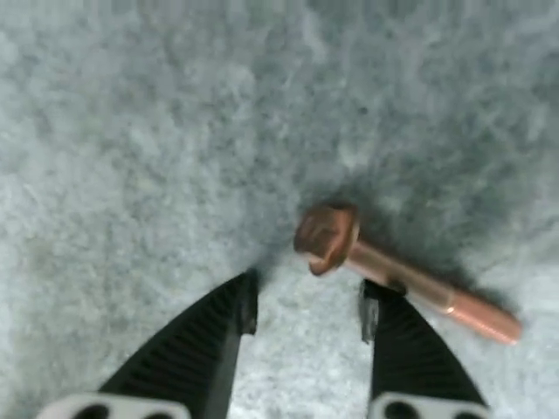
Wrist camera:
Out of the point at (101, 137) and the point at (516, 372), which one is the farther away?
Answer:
point at (516, 372)
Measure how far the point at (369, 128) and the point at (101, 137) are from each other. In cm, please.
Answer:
6.9
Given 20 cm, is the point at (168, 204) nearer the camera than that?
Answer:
Yes.
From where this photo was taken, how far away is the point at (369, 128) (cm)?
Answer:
9.9
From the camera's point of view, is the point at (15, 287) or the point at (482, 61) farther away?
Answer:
point at (15, 287)
